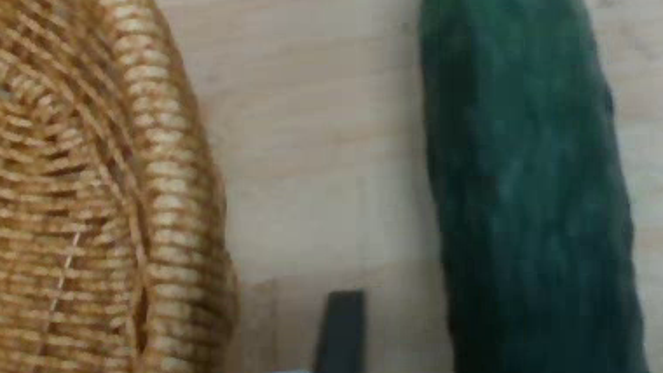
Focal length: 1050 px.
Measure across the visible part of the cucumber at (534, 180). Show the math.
Physical size ~ 3.7 cm
Opposite edges: (432, 193), (619, 170)
Size in pixels = sqrt((619 - 432)**2 + (193 - 170)**2) = 188 px
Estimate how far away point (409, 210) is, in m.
0.237
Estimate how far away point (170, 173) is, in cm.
16.9
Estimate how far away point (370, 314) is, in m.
0.233
